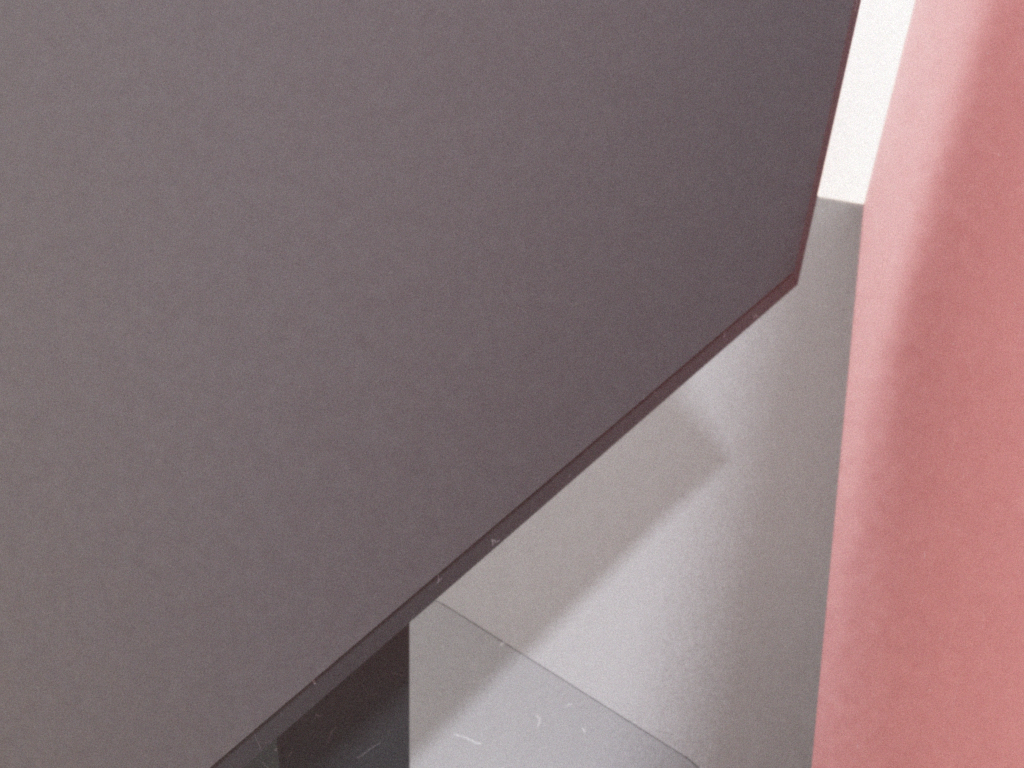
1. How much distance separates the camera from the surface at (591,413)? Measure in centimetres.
38.8 centimeters.
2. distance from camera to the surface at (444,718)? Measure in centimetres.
45.5 centimeters.
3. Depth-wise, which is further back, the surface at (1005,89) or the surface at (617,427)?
The surface at (617,427).
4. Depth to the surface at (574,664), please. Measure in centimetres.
49.2 centimeters.
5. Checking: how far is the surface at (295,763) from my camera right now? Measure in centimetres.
34.5 centimeters.
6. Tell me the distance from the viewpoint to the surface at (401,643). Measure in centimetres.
36.8 centimeters.
